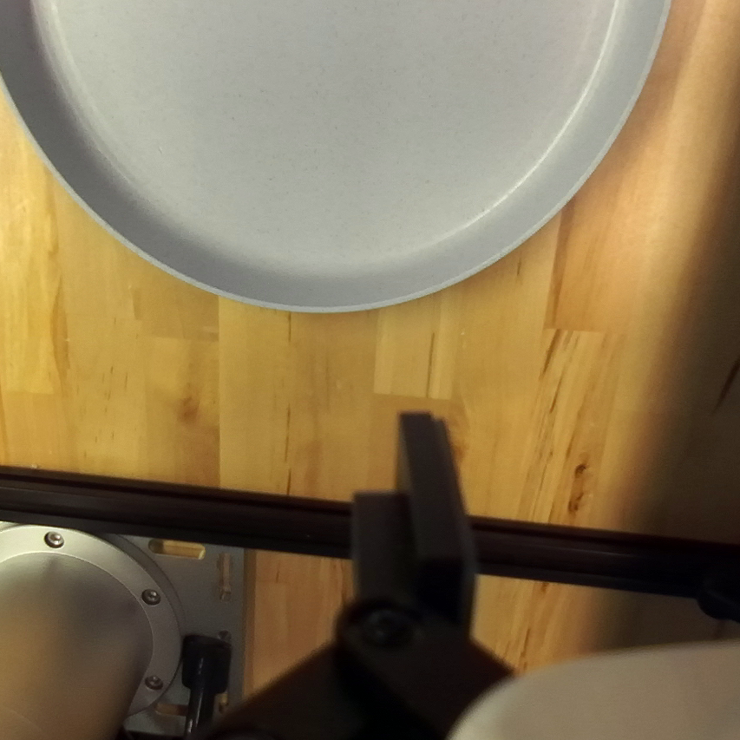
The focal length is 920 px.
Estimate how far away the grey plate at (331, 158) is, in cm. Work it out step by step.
Actual size ≈ 21.5 cm
Edges: (43, 156), (604, 156)
Apparent size = 604 − 43 = 561 px
Distance from the camera = focal length × actual size / apparent size = 920 × 21.5 / 561 = 35.3 cm
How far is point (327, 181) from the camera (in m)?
0.37
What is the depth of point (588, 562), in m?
0.43
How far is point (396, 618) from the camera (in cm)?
10.5
